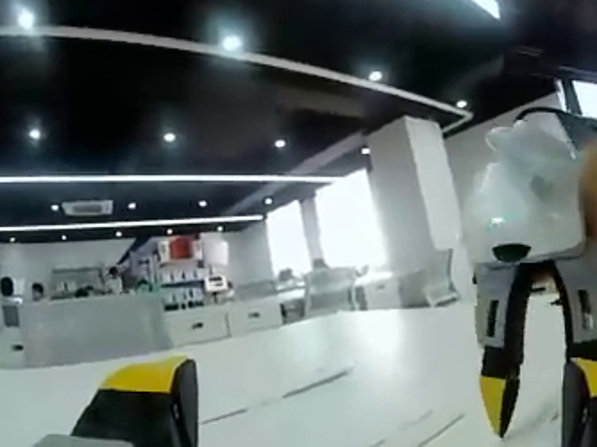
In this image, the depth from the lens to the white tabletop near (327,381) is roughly 0.48 meters.
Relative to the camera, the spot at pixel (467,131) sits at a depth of 5.12 meters.
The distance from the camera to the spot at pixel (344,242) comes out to 5.94 meters.
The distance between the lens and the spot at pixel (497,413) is 0.22 meters.
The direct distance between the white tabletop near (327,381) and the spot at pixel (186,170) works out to 4.90 meters.
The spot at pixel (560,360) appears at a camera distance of 0.31 meters.
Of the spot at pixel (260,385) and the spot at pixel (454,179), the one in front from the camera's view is the spot at pixel (260,385).
